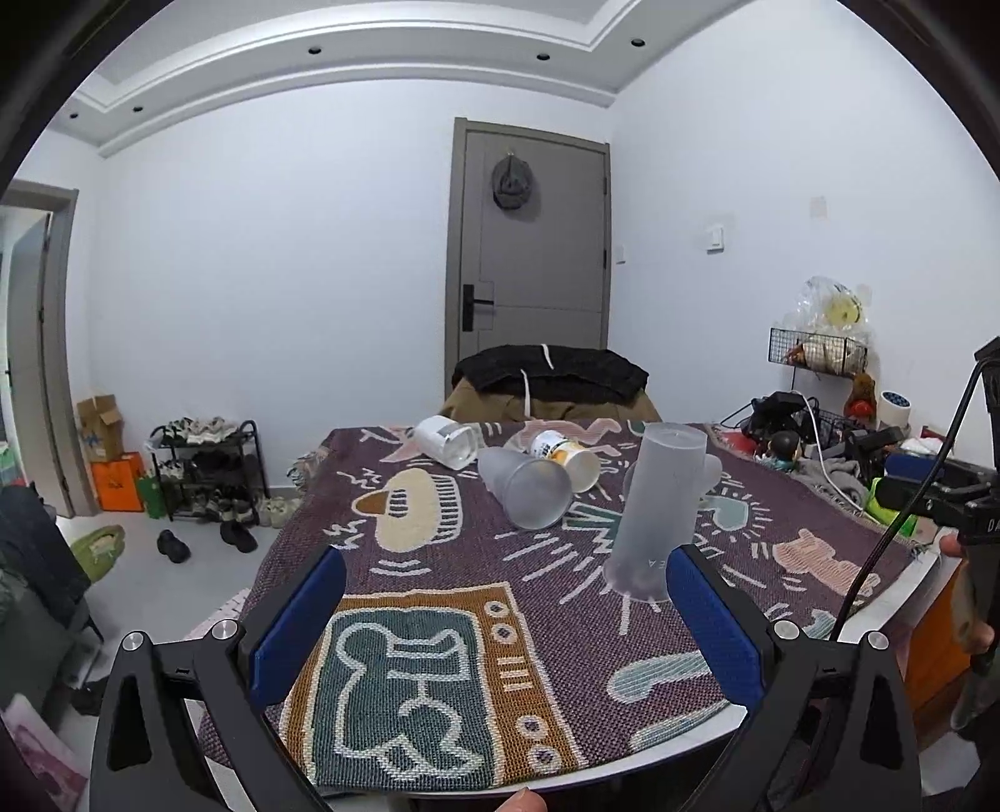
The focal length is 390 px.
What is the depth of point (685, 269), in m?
1.35
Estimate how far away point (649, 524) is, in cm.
30.6
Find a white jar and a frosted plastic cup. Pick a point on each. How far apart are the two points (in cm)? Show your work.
White jar: at (447, 441), depth ≈ 58.1 cm
Frosted plastic cup: at (657, 506), depth ≈ 29.9 cm
Gap across the image ≈ 21.9 cm
Depth gap = 58.1 − 29.9 = 28.2 cm
Distance = √(gap across the image² + depth gap²) = √(21.9² + 28.2²) = 35.7 cm
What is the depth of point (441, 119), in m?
1.49
